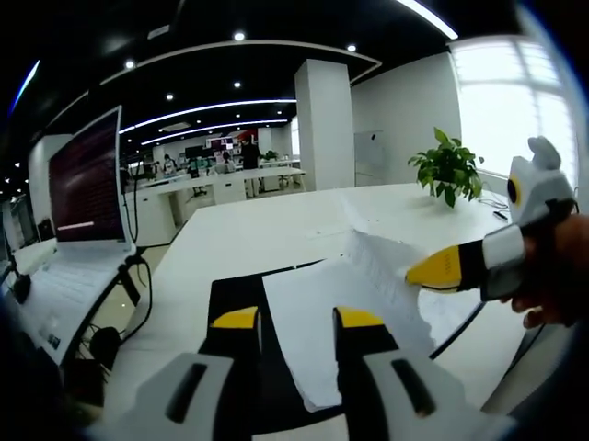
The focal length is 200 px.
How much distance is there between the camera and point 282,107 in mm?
5765

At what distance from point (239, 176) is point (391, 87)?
288.4 cm

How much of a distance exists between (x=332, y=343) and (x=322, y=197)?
848 millimetres

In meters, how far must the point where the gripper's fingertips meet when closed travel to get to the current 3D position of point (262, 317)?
0.20

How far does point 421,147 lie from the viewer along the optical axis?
2197 millimetres

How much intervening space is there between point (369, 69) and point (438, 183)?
10.961ft

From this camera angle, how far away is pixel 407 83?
2090 mm

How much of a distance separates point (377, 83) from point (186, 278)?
154.75 inches

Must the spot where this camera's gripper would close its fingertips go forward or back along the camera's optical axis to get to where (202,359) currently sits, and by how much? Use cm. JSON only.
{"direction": "back", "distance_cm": 6.6}

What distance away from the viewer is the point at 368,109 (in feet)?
10.02

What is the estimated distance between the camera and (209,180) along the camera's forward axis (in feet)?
7.77

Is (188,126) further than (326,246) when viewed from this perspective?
Yes

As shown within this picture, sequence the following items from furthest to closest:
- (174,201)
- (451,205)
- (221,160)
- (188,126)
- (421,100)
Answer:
(188,126) → (221,160) → (174,201) → (421,100) → (451,205)

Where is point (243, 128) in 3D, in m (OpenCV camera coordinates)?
(-1.828, -3.163, 5.918)

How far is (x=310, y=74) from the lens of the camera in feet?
7.63

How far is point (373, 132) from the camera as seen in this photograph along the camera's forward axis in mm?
3006

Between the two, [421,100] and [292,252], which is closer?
[292,252]

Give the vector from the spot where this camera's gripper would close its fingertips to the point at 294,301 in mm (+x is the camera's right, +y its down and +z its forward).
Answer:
(-9, 82, 199)

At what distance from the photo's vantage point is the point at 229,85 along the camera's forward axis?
353.6 centimetres

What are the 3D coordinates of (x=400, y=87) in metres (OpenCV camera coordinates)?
(1.673, -2.146, 2.242)

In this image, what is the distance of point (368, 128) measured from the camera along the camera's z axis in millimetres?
3176

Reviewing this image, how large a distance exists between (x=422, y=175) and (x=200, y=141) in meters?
6.60

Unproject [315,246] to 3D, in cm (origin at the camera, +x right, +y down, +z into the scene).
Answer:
(4.8, 6.9, 50.9)

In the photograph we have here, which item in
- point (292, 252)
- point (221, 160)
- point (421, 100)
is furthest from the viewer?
point (221, 160)

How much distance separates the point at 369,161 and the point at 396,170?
0.63 m

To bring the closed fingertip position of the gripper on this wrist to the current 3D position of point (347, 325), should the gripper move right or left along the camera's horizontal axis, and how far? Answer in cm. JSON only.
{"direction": "right", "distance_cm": 2.1}
